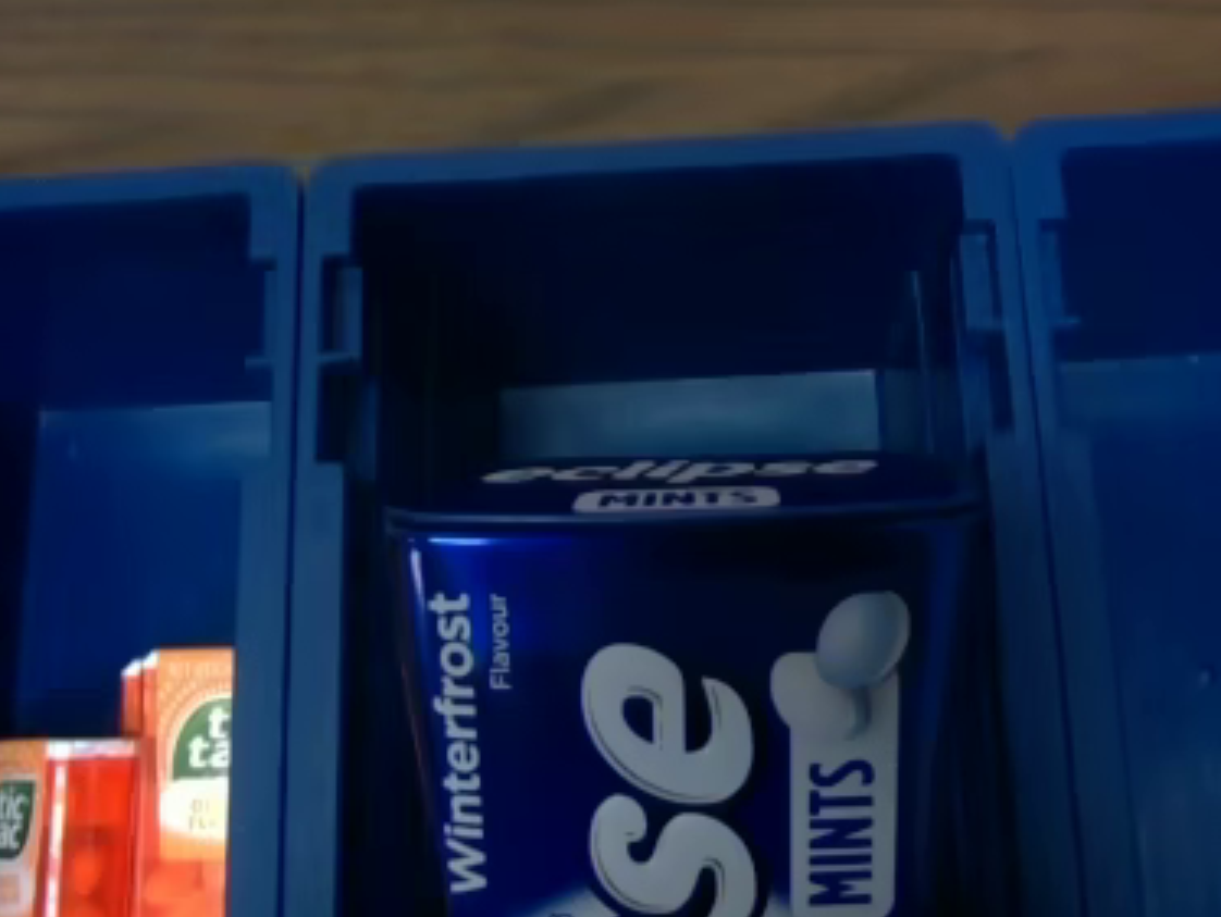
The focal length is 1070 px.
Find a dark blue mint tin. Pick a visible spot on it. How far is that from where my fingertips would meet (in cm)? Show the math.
Where the fingertips would meet: at (725, 883), depth: about 9.9 cm
Dark blue mint tin: at (661, 840), depth: about 6.5 cm
Ahead = object depth - fingertip depth = 6.5 - 9.9 = -3.4 cm
Right of the fingertips: about -0.4 cm
Down from the fingertips: about -1.3 cm
Total distance = sqrt(ahead^2 + right^2 + down^2) = sqrt((-3.4)^2 + (-0.4)^2 + (-1.3)^2) = 3.7 cm
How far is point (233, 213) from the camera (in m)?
0.157
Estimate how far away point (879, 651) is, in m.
0.065
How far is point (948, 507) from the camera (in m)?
0.065
